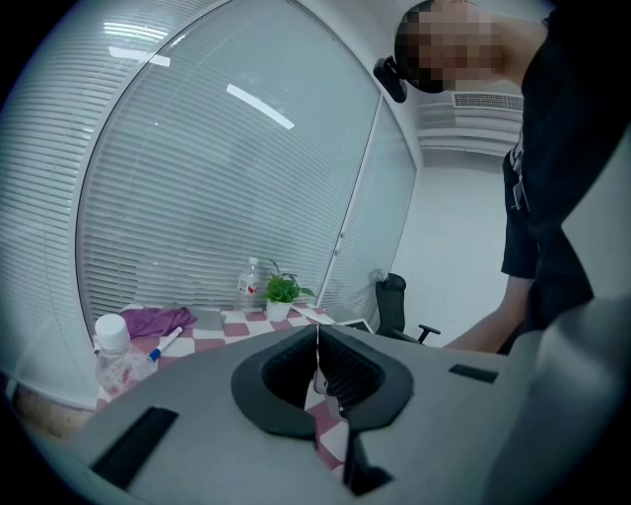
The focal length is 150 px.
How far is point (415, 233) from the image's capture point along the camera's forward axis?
5.151 feet

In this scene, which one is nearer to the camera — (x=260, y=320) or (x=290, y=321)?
(x=260, y=320)

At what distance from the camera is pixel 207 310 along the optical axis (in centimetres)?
44.6

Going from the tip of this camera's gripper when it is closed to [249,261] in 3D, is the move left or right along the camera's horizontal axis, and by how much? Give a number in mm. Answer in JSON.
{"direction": "left", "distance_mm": 236}

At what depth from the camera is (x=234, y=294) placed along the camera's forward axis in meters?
0.56

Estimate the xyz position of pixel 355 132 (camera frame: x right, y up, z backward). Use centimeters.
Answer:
(24.4, 73.3, -75.4)

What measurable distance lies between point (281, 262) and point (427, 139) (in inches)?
90.43

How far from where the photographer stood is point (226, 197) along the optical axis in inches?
17.96

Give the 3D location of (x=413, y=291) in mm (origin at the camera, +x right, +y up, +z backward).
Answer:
(1110, -452, -1480)

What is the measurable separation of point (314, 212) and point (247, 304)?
506 millimetres

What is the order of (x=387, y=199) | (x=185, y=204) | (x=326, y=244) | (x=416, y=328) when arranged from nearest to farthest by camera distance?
(x=185, y=204) < (x=326, y=244) < (x=387, y=199) < (x=416, y=328)

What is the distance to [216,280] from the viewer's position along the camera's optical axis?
499 millimetres

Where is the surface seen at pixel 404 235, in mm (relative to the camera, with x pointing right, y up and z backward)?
(1080, 201, -1642)

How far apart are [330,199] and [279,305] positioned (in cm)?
57.8

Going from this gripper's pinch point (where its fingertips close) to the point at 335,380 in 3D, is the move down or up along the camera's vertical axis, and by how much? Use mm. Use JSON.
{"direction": "down", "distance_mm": 32}

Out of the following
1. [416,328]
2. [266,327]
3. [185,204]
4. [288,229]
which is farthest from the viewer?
[416,328]

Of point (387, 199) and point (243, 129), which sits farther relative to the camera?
point (387, 199)

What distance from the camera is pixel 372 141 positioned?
0.86m

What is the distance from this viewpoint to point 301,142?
1.865 feet

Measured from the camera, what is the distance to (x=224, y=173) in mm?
427

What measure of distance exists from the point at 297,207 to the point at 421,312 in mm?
1700

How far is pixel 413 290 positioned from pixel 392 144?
5.009 feet

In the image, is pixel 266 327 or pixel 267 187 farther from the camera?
pixel 267 187

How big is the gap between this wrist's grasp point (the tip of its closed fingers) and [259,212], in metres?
0.54

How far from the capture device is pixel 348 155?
0.77 meters

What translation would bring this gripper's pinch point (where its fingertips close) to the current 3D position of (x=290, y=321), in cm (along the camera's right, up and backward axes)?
(-11.5, -24.0, -47.8)

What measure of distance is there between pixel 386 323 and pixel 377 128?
167.7 centimetres
